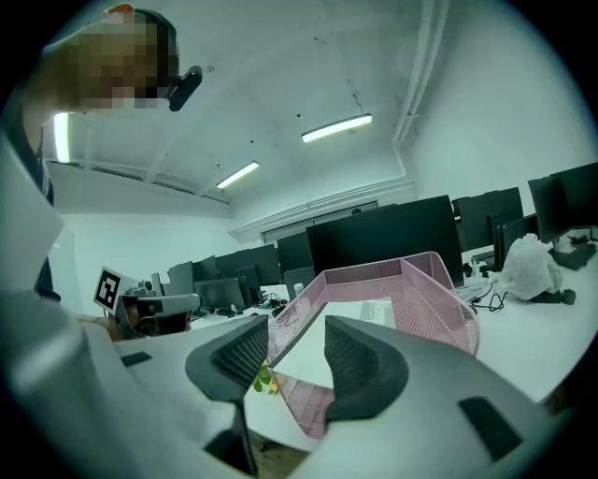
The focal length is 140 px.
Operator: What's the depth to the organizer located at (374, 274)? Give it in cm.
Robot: 35.3 centimeters.
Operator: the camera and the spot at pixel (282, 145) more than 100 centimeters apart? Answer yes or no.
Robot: Yes.
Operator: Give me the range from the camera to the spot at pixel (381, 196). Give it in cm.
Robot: 299.8 centimeters.
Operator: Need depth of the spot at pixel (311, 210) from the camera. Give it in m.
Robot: 3.445 meters.
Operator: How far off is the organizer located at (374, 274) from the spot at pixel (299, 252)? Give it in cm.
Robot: 71.8 centimeters.
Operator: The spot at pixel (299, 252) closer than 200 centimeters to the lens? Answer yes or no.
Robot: Yes.
